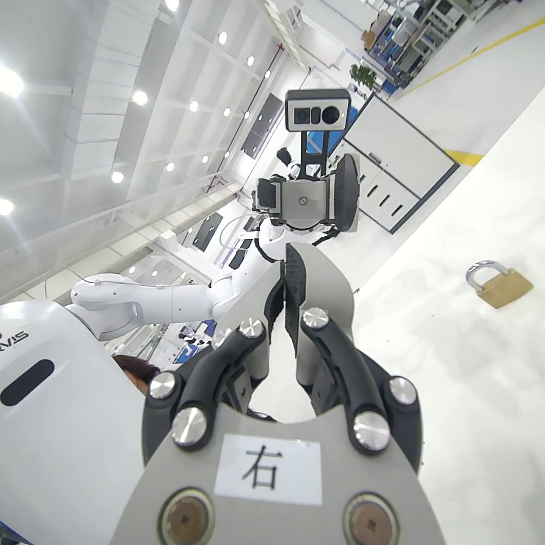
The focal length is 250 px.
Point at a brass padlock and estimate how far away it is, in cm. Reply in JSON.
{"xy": [509, 284], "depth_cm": 24.8}
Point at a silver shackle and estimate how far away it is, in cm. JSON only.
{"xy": [489, 263], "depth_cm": 25.0}
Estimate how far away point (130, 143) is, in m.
3.720
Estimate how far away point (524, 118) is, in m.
0.389
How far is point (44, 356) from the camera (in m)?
0.315
